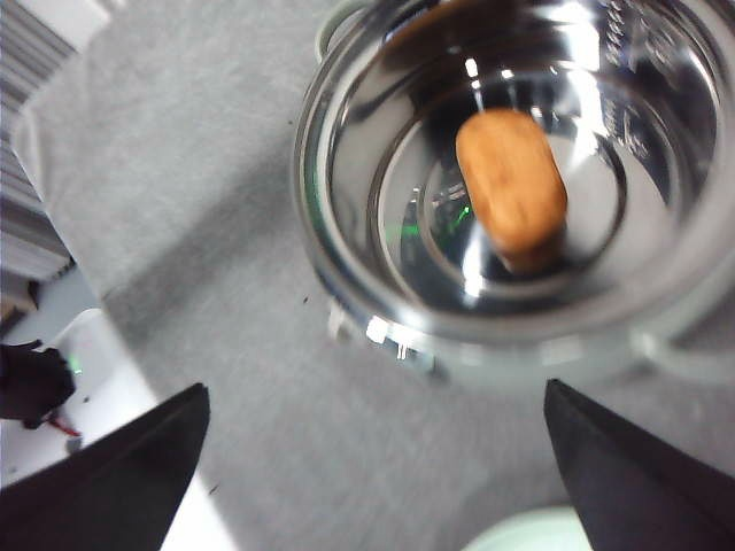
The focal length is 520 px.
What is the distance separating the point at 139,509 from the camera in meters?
0.09

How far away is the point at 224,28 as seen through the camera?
56.7 centimetres

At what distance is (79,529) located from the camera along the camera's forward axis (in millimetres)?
77

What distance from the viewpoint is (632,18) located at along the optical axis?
282mm

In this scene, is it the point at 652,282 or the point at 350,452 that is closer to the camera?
the point at 652,282

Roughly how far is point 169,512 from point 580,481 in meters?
0.08

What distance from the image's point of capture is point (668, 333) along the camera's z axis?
0.740 ft

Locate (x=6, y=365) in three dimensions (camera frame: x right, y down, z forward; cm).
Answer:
(-30.9, 7.6, 43.3)

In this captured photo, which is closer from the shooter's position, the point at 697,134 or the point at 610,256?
the point at 697,134

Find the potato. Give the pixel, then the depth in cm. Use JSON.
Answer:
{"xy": [511, 184], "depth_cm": 29.1}

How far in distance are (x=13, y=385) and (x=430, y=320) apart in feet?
1.26

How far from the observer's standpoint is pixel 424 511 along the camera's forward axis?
344 millimetres

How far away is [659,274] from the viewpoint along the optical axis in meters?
0.22

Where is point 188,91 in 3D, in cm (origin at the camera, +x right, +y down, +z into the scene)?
(-20.0, -19.4, 55.3)

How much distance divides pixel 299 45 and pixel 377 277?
34.5 cm

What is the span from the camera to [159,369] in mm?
454

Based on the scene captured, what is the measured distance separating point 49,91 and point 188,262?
0.35m

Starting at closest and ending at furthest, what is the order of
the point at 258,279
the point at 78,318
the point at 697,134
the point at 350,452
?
the point at 697,134 → the point at 350,452 → the point at 258,279 → the point at 78,318
